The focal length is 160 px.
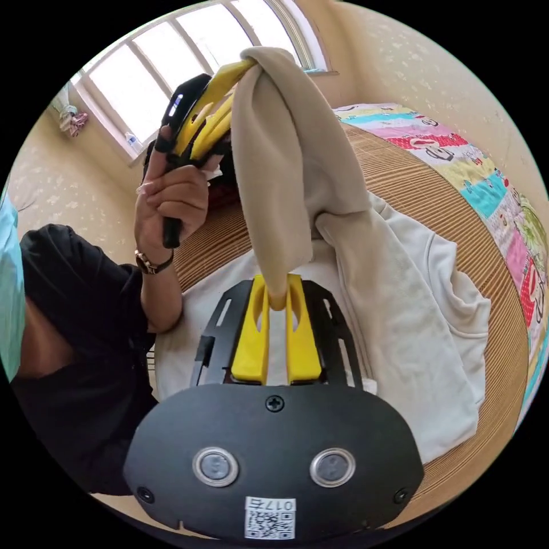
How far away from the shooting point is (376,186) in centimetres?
39.1

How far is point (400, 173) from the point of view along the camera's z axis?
377 millimetres

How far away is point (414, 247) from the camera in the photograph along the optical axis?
27.0 centimetres

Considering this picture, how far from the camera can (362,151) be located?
477 millimetres
